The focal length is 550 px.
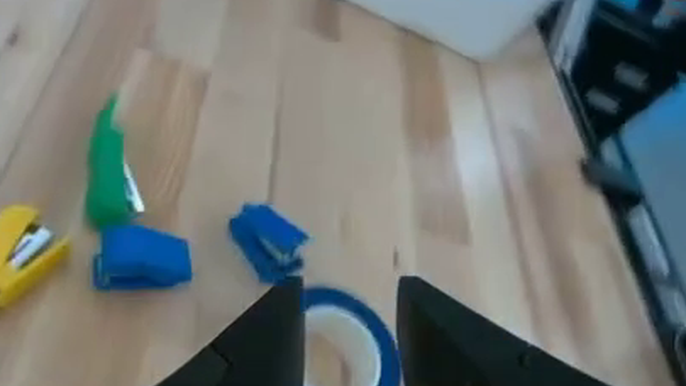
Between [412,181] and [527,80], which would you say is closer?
[412,181]

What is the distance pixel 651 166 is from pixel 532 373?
2.282 ft

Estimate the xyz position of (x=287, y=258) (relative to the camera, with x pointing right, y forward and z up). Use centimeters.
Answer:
(-2.6, 25.2, -3.0)

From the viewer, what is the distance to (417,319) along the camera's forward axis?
0.091m

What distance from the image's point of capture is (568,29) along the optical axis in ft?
1.894

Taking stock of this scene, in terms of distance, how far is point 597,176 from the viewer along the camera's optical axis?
0.456 meters

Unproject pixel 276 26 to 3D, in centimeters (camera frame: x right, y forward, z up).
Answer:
(-4.7, 38.7, 11.8)

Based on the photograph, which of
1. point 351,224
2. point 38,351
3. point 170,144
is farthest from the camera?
point 351,224

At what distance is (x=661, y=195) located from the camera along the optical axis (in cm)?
60.9

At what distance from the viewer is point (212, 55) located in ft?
1.111

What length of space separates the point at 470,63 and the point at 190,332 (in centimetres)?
35.5

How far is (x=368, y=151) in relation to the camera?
35.4 centimetres

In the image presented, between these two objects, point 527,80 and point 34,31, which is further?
point 527,80

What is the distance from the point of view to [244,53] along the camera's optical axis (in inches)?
13.97

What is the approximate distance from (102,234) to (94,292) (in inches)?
1.10

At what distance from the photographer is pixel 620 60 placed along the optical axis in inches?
27.51

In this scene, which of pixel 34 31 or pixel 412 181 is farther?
pixel 412 181

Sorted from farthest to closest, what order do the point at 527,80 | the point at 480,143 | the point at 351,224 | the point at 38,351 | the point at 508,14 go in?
the point at 527,80, the point at 508,14, the point at 480,143, the point at 351,224, the point at 38,351

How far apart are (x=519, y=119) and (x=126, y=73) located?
12.42 inches

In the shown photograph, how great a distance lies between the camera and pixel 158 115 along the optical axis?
29.0cm

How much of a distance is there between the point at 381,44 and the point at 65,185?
0.275 meters

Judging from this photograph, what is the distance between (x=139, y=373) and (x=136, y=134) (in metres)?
0.124

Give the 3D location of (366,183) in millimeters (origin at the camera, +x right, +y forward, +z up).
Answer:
(14, 335, 6)
